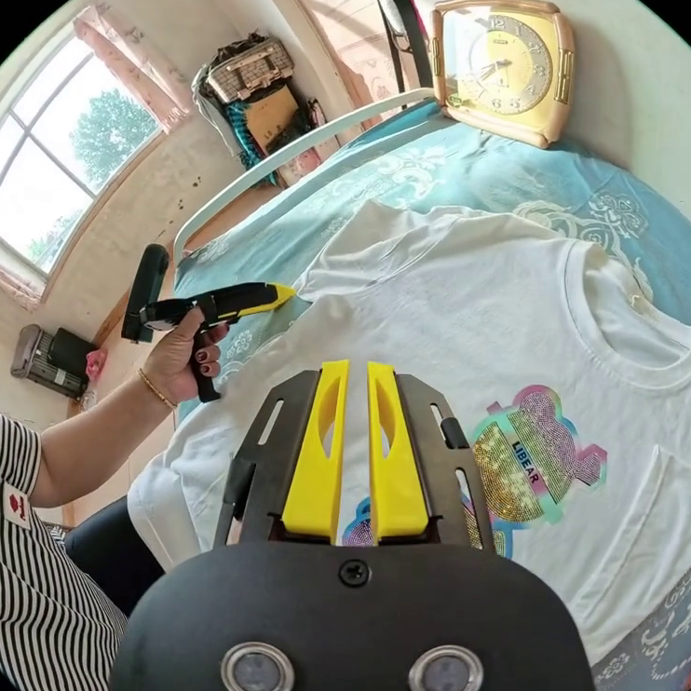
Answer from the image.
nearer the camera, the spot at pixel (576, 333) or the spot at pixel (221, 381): the spot at pixel (576, 333)
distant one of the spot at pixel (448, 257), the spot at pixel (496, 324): the spot at pixel (448, 257)
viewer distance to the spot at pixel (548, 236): 10.8 inches
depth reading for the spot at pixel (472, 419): 9.1 inches
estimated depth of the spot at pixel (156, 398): 10.4 inches
